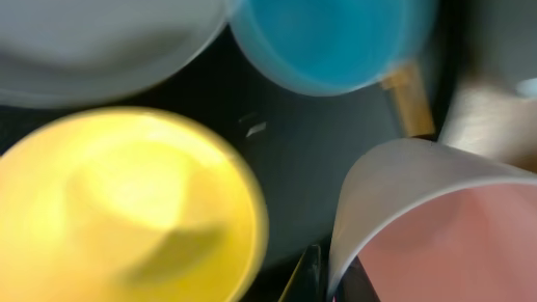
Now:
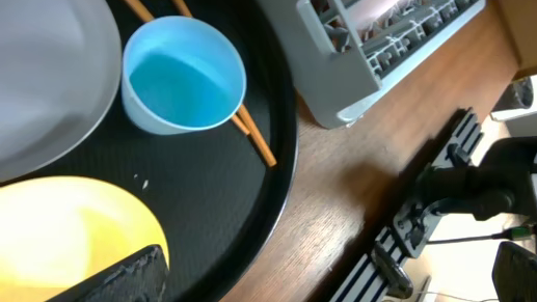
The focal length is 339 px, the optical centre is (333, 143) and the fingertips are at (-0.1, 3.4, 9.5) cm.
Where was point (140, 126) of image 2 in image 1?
[258, 67]
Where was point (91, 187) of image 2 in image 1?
[194, 138]
